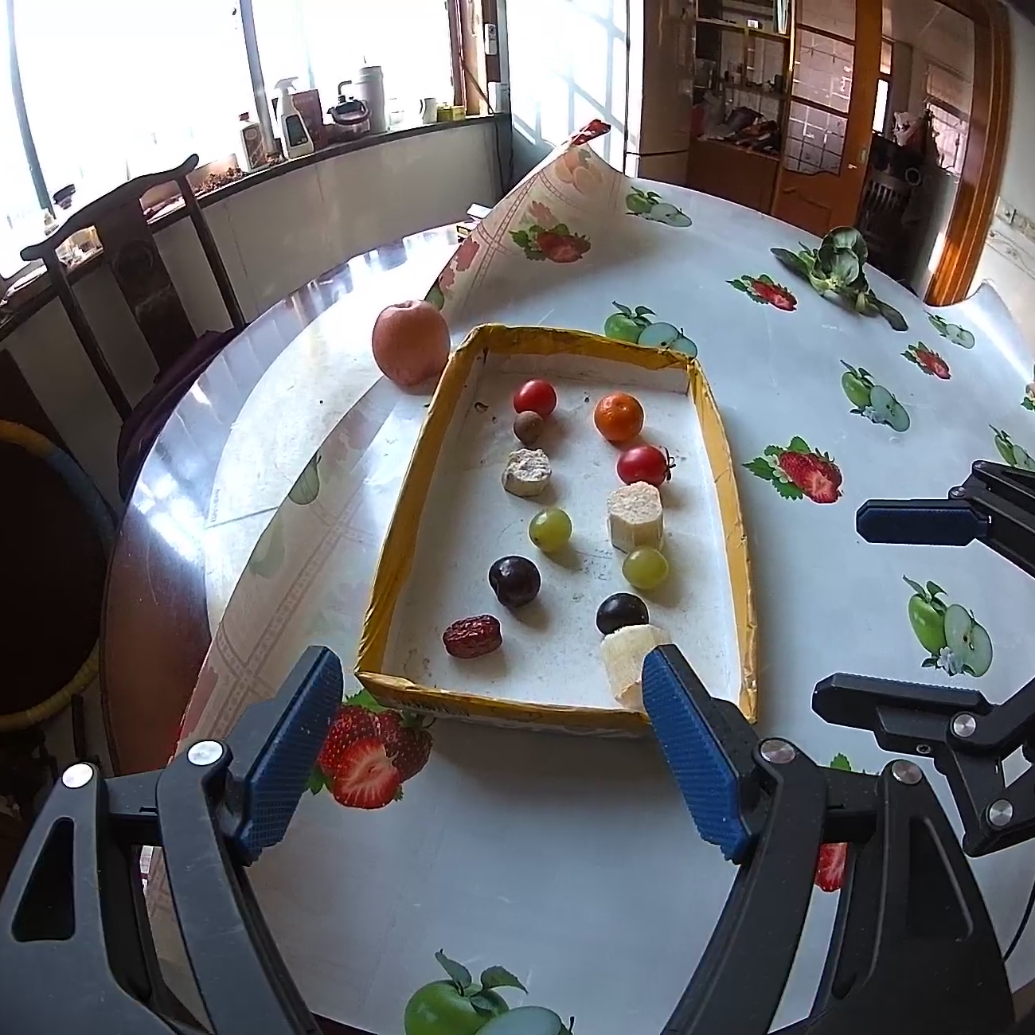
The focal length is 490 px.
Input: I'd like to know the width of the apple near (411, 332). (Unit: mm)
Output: Best guess: 65 mm.
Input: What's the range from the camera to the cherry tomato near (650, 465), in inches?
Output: It's about 11.9 in away.
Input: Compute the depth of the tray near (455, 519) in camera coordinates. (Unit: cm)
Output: It's 30.8 cm away.
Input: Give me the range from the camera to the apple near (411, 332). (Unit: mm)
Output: Depth: 376 mm.
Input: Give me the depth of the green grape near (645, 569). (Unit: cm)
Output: Roughly 25.8 cm from the viewpoint.
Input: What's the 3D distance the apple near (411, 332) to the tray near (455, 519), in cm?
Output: My estimate is 17.2 cm.
